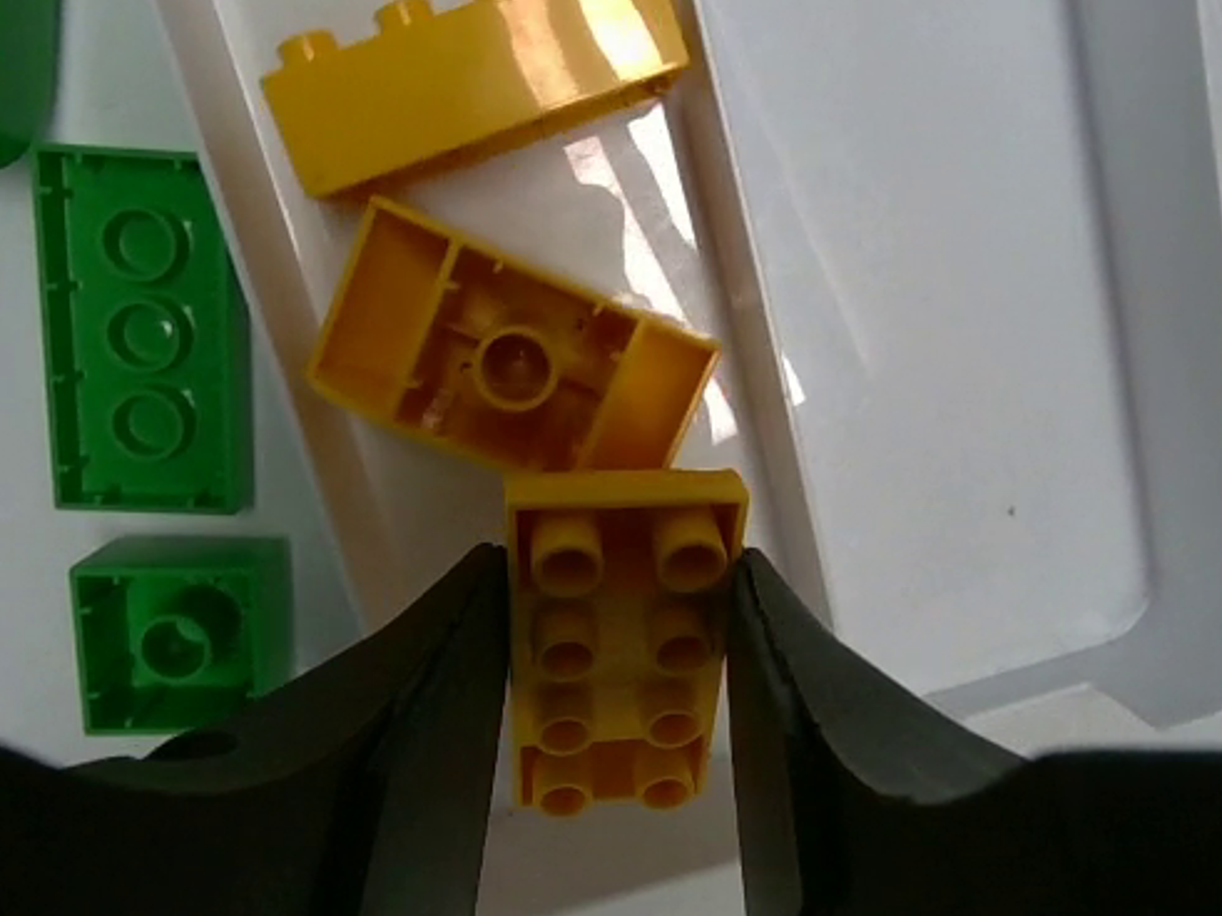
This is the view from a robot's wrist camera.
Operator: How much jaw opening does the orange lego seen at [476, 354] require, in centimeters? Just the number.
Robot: 3.1
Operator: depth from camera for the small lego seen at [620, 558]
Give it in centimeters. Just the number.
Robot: 13.2
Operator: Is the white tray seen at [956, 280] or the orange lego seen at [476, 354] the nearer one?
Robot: orange lego
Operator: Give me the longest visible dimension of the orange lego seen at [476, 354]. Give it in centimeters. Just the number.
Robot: 5.9
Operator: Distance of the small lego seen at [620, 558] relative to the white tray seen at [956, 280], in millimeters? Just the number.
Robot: 104
